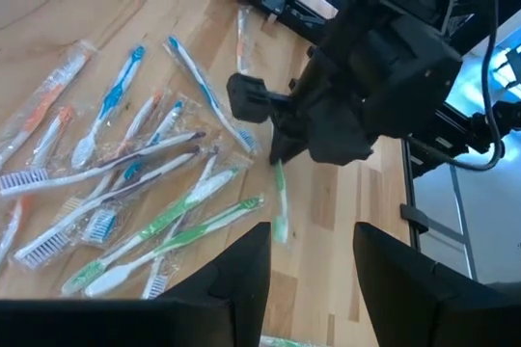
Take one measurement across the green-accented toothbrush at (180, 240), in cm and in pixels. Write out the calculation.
Actual size ~ 19.2 cm
Endpoints: (85, 294), (261, 195)
Size in the image = sqrt((261 - 85)**2 + (294 - 195)**2) = 202 px
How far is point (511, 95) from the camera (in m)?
3.62
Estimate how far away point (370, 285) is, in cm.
9.0
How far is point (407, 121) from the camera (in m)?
0.25
